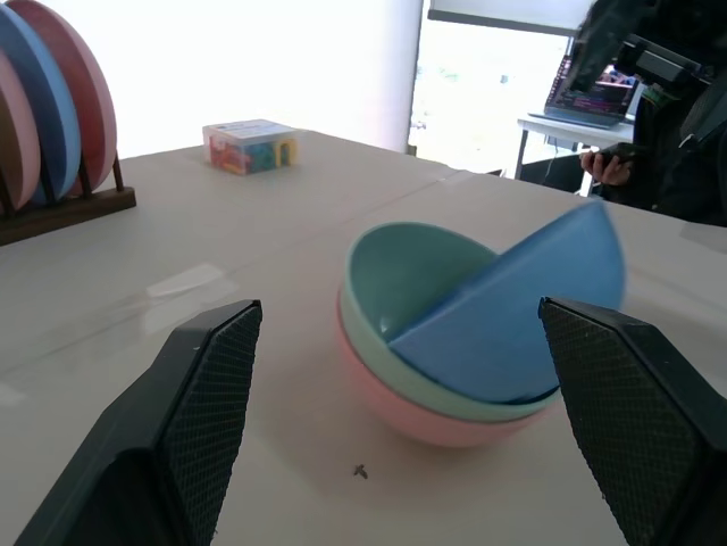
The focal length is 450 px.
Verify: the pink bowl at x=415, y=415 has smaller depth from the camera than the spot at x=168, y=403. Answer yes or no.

no

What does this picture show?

A gripper's two dark fingers are on either side of a stack of green and pink bowls with a blue bowl tilted inside, on a pale table with a rack of coloured plates and a small clear box.

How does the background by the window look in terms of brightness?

Very bright and overexposed.

